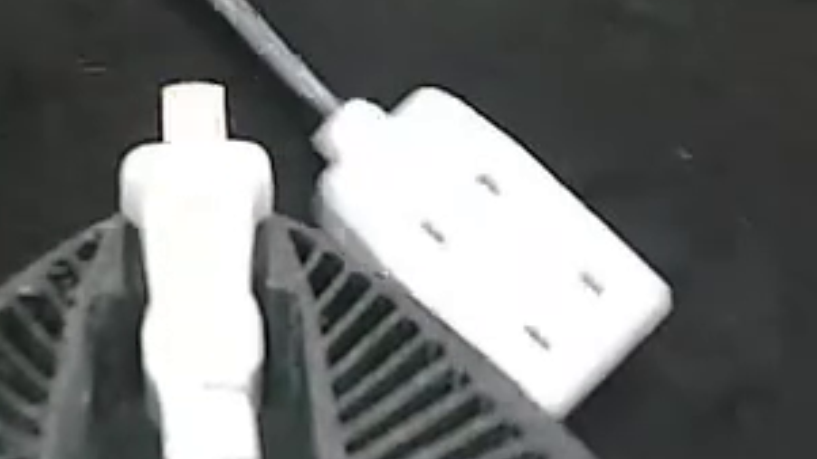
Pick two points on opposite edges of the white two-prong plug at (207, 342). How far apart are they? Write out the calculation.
Actual size ≈ 1.2 cm
Opposite edges: (142, 342), (264, 342)
Size in the image = 264 - 142 = 122 px
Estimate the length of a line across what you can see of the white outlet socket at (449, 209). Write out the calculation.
Actual size ≈ 5.7 cm
Opposite edges: (334, 114), (625, 354)
Size in the image = √((625 - 334)² + (354 - 114)²) = 377 px
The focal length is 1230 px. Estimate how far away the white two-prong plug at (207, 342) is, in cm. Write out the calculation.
Distance = focal length × actual size / size in the image = 1230 × 1.2 / 122 = 12.1 cm
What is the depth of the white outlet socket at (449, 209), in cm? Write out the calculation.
Distance = focal length × actual size / size in the image = 1230 × 5.7 / 377 = 18.6 cm
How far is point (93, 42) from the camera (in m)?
0.21
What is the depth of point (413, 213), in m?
0.18
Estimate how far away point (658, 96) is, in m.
0.22
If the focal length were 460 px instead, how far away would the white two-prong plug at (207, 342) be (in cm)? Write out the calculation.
Distance = focal length × actual size / size in the image = 460 × 1.2 / 122 = 4.5 cm
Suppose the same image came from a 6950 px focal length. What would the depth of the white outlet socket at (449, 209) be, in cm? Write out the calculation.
Distance = focal length × actual size / size in the image = 6950 × 5.7 / 377 = 105.1 cm
